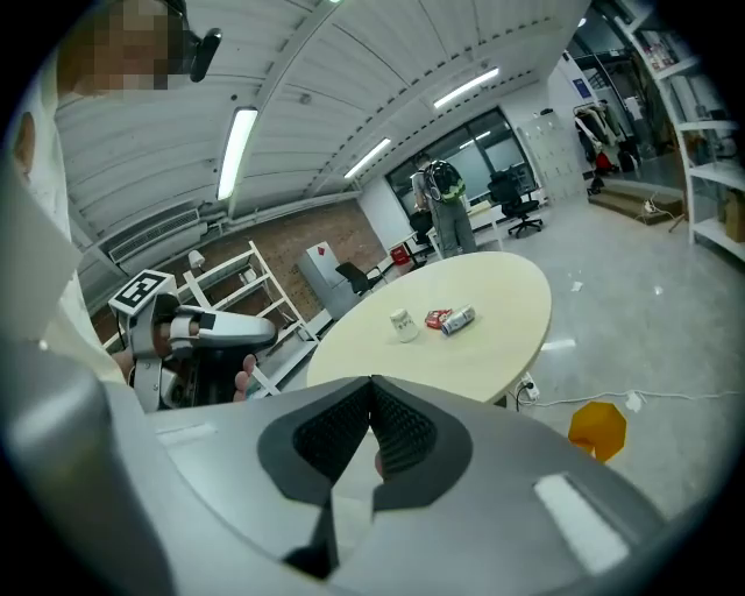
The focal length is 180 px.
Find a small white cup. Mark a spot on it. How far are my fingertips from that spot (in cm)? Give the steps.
Where the fingertips would meet: pixel (363, 374), depth ≈ 10.7 cm
Small white cup: pixel (404, 326), depth ≈ 49.4 cm
Forward = object depth - fingertip depth = 49.4 - 10.7 = 38.7 cm
Right of the fingertips ≈ 9.3 cm
Down from the fingertips ≈ 4.6 cm
Straight-line distance = sqrt(forward^2 + right^2 + down^2) = sqrt(38.7^2 + 9.3^2 + 4.6^2) = 40.1 cm
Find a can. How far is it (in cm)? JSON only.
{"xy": [463, 316], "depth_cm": 42.3}
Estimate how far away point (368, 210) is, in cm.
522.6
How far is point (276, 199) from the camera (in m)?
3.151
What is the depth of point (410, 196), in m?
4.590
